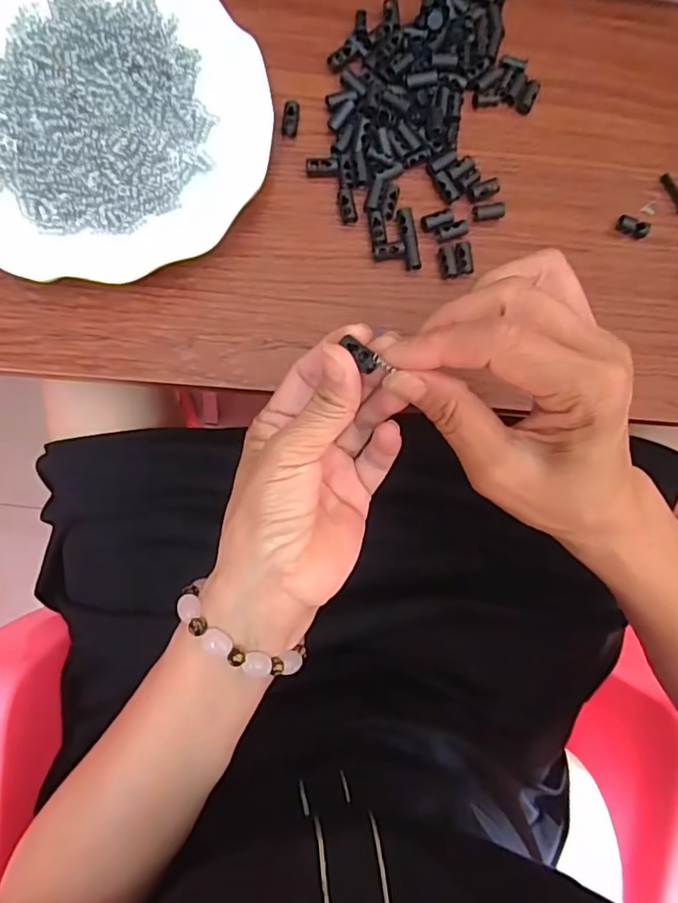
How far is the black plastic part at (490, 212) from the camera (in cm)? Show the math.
Edges: (471, 214), (505, 210)
Actual size ≈ 2.1 cm
Size in pixels = sqrt((505 - 471)^2 + (214 - 210)^2) = 34 px
Focal length ≈ 550 px
Distance = focal length * actual size / size in pixels = 550 * 2.1 / 34 = 34.0 cm
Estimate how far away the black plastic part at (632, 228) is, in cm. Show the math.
Edges: (616, 221), (648, 233)
Actual size ≈ 2.2 cm
Size in pixels = sqrt((648 - 616)^2 + (233 - 221)^2) = 34 px
Distance = focal length * actual size / size in pixels = 550 * 2.2 / 34 = 35.6 cm
